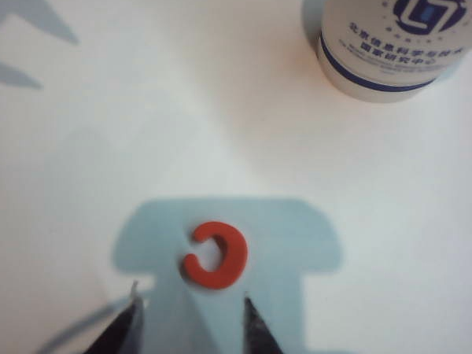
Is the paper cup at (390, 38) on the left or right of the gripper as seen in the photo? right
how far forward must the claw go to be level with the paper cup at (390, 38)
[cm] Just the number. 5.8
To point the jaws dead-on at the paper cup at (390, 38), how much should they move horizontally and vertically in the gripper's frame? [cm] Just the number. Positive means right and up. (6.1, 5.6)
